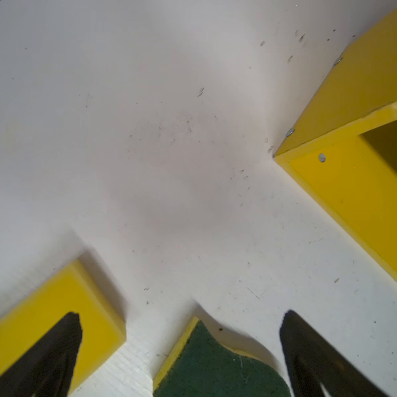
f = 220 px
* **the yellow sponge seen at <28, 319> distance from fingertips:** 12.1 cm
